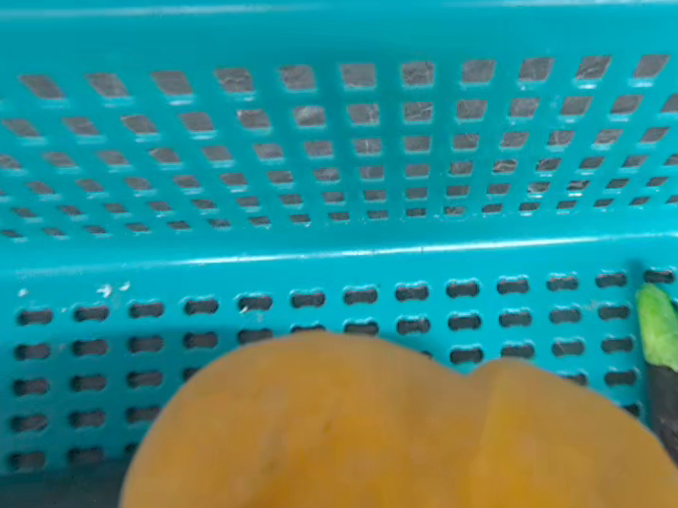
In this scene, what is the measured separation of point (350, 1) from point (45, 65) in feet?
0.166

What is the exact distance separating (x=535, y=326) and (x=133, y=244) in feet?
0.386

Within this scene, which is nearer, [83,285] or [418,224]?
[418,224]

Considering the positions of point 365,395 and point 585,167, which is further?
point 585,167

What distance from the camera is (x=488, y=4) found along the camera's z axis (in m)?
0.093

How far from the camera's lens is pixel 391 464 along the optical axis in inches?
2.86

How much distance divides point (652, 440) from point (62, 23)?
0.098m

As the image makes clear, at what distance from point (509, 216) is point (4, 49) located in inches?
4.90

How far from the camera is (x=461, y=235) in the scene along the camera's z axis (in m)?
0.187

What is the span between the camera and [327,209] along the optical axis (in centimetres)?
17.2

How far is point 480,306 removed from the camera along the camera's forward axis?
18.9 cm

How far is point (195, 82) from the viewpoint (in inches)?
4.48

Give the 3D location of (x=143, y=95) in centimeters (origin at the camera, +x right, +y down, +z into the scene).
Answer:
(-3.3, -2.7, 11.7)

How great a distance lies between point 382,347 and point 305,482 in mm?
18

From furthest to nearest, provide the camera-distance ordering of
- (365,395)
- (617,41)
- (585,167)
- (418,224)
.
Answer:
1. (418,224)
2. (585,167)
3. (617,41)
4. (365,395)

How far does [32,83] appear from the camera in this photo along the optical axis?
0.123 m

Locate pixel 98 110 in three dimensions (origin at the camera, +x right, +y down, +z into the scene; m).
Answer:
(-0.042, -0.025, 0.123)

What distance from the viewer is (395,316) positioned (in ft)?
0.630

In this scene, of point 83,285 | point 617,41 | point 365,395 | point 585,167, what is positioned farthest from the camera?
point 83,285

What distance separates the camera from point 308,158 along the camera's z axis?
142 mm

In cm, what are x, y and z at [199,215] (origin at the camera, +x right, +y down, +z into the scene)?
(-3.4, -1.0, 17.5)

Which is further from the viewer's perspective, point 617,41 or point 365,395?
point 617,41
